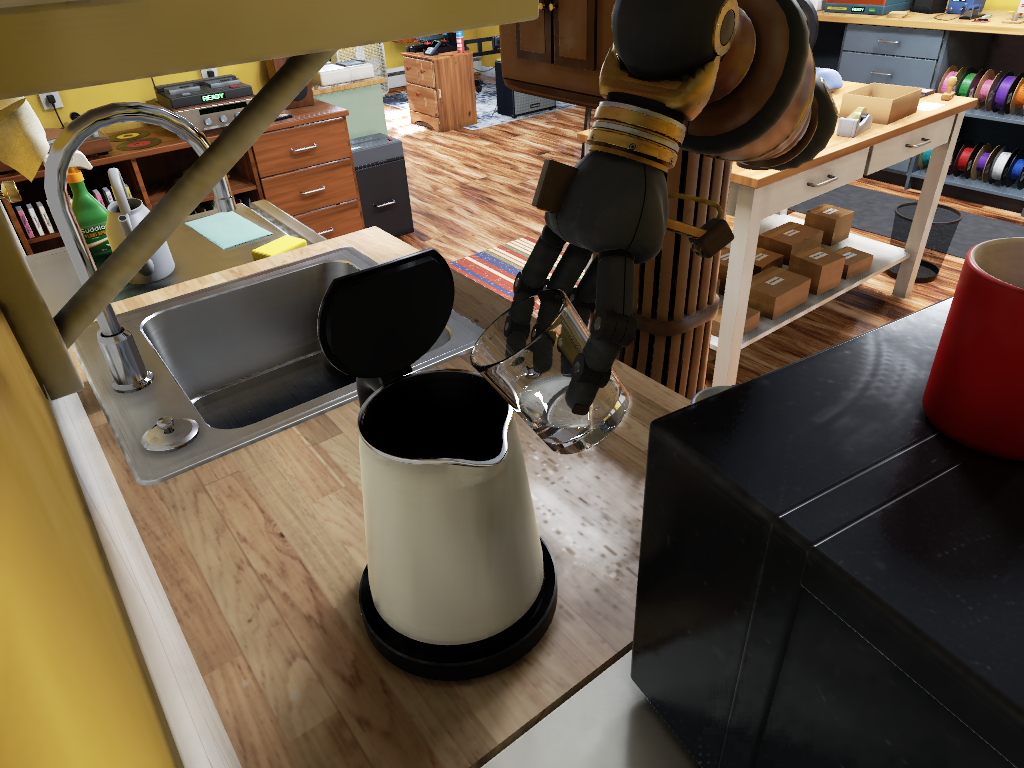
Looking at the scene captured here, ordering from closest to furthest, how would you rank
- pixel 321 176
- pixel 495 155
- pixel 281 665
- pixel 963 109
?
pixel 281 665 → pixel 963 109 → pixel 321 176 → pixel 495 155

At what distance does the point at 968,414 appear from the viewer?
370mm

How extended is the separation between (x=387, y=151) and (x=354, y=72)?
0.46 metres

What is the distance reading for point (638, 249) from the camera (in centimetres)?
43.6

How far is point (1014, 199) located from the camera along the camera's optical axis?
3699 millimetres

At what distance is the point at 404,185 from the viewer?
373.6cm

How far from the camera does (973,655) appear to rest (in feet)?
0.91

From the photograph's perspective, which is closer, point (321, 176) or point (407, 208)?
point (321, 176)

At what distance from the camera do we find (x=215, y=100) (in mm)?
2933

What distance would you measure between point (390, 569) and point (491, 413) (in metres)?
0.15

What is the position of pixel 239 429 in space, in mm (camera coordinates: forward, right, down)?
(881, -344, 57)

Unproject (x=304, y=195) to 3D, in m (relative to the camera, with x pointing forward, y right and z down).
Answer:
(3.240, -0.963, -0.875)

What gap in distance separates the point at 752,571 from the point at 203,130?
3142mm

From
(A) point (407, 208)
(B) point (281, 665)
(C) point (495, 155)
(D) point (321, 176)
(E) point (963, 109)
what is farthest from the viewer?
(C) point (495, 155)

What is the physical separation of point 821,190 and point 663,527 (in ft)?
6.91

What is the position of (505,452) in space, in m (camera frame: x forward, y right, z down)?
(0.488, -0.005, 0.048)

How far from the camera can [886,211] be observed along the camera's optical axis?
12.485 ft

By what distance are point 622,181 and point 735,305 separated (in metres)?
1.87

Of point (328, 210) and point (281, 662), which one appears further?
point (328, 210)

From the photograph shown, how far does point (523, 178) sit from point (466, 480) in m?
4.36

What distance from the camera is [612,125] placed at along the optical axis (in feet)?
1.42

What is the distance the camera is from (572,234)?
17.70 inches

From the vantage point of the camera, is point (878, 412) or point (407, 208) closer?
point (878, 412)
